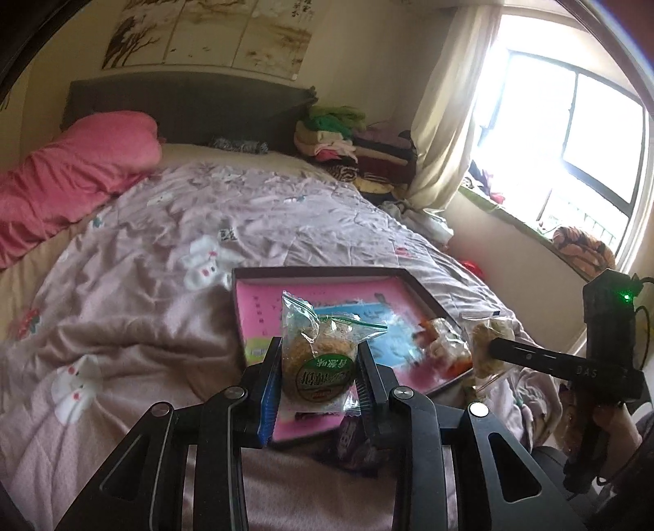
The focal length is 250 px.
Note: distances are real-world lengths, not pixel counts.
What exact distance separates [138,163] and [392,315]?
0.761 m

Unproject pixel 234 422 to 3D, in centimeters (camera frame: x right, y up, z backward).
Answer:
(-2.7, -4.5, -6.7)

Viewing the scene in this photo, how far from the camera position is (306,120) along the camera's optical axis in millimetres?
1713

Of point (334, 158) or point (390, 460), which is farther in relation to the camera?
point (334, 158)

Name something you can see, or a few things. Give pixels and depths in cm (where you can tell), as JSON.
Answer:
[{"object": "window sill", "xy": [531, 229]}, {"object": "pink duvet", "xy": [70, 180]}, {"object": "green round label", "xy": [321, 360], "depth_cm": 9.6}, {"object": "pink-lined box", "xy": [327, 271], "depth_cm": 38.6}]

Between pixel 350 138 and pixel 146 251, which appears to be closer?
pixel 146 251

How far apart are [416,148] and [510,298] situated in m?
1.372

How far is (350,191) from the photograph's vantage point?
105.5cm

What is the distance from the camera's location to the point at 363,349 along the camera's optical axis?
107 millimetres

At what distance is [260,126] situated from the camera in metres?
1.678

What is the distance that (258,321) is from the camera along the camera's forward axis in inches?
11.53

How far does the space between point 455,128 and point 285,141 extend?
133.6 centimetres

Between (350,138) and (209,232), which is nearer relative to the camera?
(209,232)

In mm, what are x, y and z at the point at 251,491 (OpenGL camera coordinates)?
(-51, -155, -131)

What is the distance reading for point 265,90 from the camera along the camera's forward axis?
156.5cm

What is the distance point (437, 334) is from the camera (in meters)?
0.320

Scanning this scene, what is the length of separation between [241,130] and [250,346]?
6.298ft

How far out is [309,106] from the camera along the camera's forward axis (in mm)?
1755
